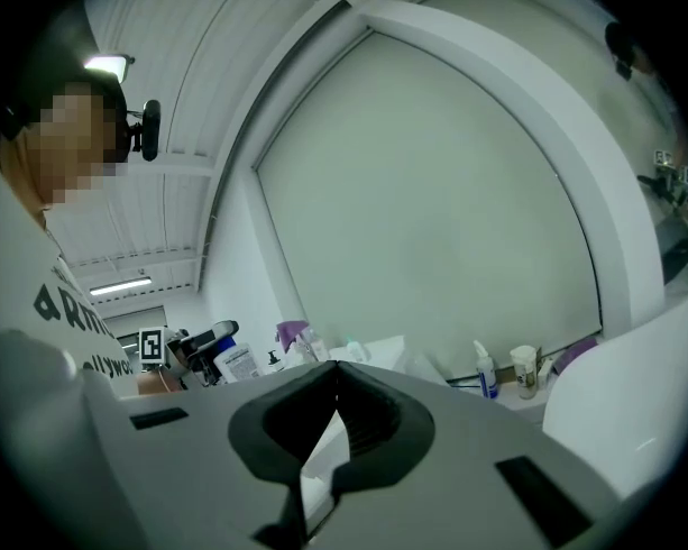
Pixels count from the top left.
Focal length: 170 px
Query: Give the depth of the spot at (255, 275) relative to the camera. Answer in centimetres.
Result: 125.0
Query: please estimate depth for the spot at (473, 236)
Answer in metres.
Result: 0.532
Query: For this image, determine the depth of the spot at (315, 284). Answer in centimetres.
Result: 107.7
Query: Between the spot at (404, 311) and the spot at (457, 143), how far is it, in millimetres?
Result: 747
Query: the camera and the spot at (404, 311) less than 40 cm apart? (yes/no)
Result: No.
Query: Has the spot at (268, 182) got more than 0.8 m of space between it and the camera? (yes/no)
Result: Yes.
